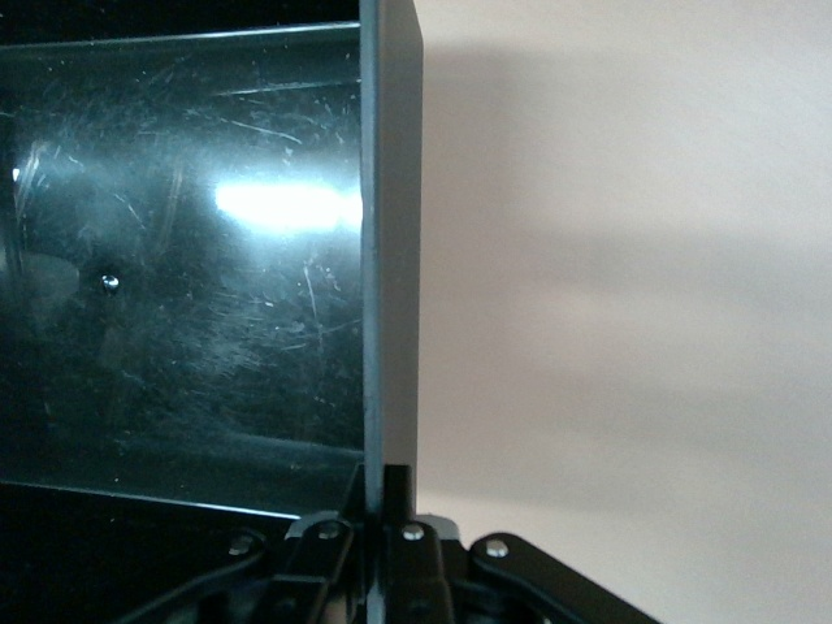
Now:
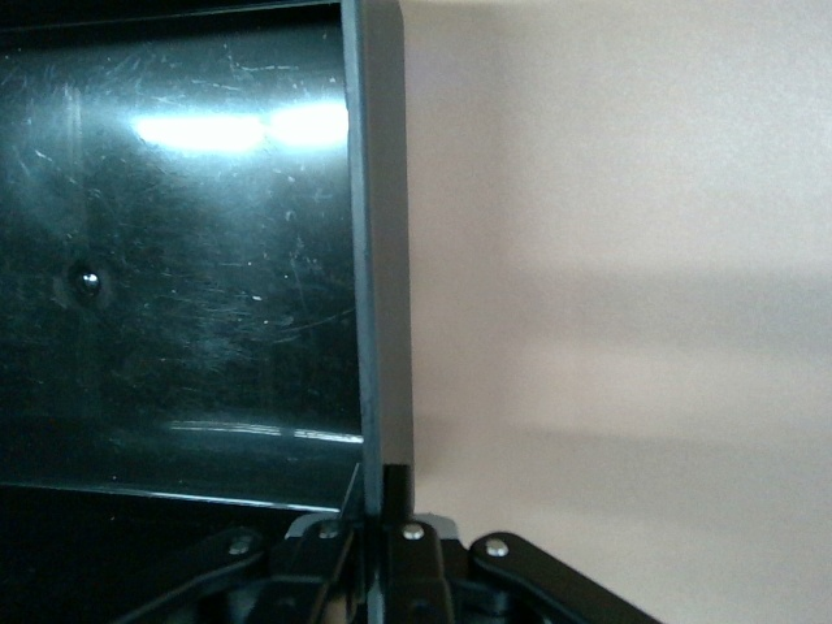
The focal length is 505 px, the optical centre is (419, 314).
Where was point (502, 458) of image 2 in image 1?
[613, 476]
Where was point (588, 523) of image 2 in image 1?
[668, 523]
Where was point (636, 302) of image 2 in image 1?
[728, 377]
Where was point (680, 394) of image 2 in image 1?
[748, 441]
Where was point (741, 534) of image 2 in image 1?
[775, 536]
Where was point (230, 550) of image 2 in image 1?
on the gripper
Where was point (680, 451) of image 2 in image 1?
[742, 478]
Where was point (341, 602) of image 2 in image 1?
on the gripper
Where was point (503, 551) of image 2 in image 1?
on the gripper
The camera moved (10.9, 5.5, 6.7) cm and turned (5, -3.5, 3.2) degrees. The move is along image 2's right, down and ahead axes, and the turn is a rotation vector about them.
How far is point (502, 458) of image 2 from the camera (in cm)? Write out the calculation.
In image 1: (613, 476)
Lens distortion: small
With the camera's turn undone = (613, 476) rotated by (-5, 3.5, -3.2) degrees = (667, 518)
Parallax in x = 667 − 502 = 165 px
Pixels from centre = 667 − 419 = 248 px
Depth = (focal length × move right − pixels from centre × move ahead) / parallax = (505 × 10.9 − 248 × 6.7) / 165 = (5504.5 − 1661.6) / 165 = 3842.9 / 165 = 23.3 cm
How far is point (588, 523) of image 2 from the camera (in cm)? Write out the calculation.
In image 1: (668, 523)
Lens distortion: small
With the camera's turn undone = (668, 523) rotated by (-5, 3.5, -3.2) degrees = (733, 569)
Parallax in x = 733 − 588 = 145 px
Pixels from centre = 733 − 419 = 314 px
Depth = (focal length × move right − pixels from centre × move ahead) / parallax = (505 × 10.9 − 314 × 6.7) / 145 = (5504.5 − 2103.8) / 145 = 3400.7 / 145 = 23.5 cm
